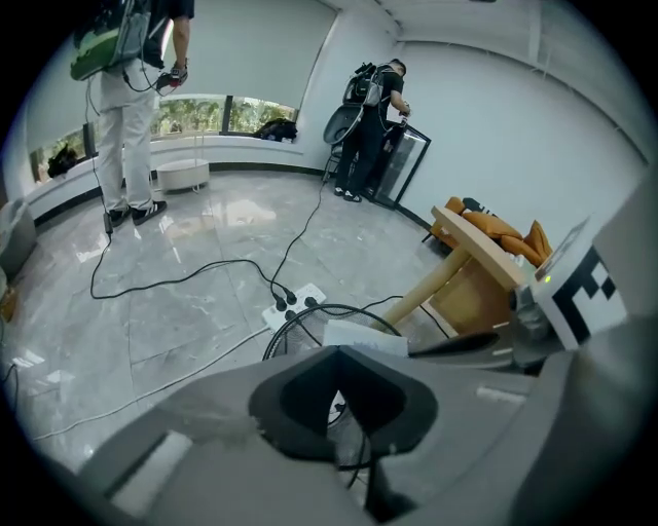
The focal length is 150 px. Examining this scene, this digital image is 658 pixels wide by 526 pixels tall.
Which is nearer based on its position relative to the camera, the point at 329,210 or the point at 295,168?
the point at 329,210

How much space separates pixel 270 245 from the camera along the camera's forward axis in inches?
27.40

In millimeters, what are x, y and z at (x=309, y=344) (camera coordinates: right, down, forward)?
(-75, 224, 418)

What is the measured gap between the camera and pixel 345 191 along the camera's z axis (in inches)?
61.33

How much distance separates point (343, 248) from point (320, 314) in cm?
46.5

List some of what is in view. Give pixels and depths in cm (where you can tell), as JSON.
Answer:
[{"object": "paper", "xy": [365, 335]}, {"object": "white power strip", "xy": [308, 292], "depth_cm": 53.4}]

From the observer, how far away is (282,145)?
1.555 metres

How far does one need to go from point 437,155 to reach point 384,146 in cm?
67.2

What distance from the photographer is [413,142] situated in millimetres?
1382

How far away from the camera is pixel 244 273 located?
0.531 meters

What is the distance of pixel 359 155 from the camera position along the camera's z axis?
50.90 inches

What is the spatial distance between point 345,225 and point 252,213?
64.2 cm

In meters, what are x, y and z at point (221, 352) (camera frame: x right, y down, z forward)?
(-0.303, 0.227, 0.324)

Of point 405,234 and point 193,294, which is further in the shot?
point 405,234

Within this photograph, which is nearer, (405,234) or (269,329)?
(269,329)

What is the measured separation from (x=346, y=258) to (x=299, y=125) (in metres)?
1.966

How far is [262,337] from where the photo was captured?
15.60 inches

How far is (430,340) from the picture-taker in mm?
581
